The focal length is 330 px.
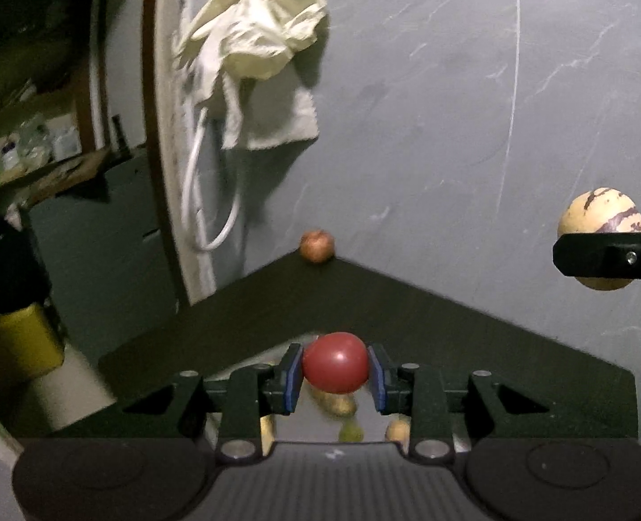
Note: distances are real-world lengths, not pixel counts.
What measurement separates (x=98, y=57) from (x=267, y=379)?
75.46 inches

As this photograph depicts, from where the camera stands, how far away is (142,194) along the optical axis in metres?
1.008

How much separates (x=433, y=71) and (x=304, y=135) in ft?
0.875

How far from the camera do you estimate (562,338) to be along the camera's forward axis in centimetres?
42.6

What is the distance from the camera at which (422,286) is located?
0.572 meters

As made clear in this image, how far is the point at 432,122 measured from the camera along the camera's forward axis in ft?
1.467

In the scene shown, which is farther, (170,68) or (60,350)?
(60,350)

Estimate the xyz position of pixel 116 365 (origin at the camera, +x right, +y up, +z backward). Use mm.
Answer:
(-292, -145, -387)

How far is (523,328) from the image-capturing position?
1.519ft

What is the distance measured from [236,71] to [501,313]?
1.961 ft

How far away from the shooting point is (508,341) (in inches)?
17.28

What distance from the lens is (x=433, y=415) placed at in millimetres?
72

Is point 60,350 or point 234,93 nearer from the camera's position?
point 234,93

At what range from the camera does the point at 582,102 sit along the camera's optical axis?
29.4cm

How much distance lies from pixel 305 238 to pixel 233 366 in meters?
0.295

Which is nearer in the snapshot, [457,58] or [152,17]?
[457,58]

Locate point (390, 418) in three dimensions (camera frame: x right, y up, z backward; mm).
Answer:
(78, -178, -338)

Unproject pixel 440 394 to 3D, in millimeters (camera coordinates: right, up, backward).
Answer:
(33, -37, -83)

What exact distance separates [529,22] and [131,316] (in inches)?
53.65

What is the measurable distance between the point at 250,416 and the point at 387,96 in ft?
1.690

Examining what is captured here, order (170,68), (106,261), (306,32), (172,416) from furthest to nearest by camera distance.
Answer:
(106,261) → (170,68) → (306,32) → (172,416)

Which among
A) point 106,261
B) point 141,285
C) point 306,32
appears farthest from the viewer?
point 141,285

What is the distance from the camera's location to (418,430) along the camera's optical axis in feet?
0.219
